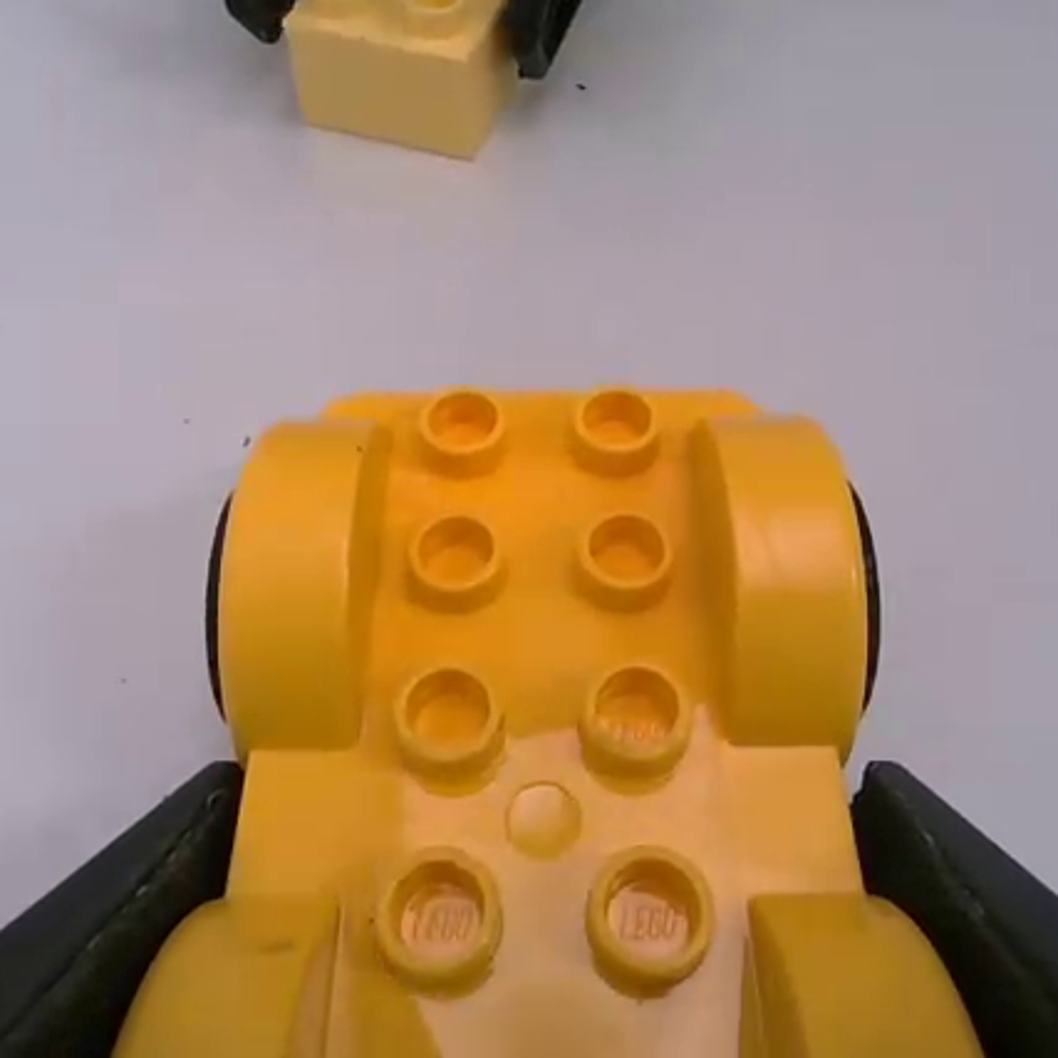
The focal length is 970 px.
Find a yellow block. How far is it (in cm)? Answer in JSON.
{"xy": [402, 60], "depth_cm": 15.2}
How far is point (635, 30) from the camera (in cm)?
18.4
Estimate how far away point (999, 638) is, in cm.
11.4
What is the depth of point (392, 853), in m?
0.075
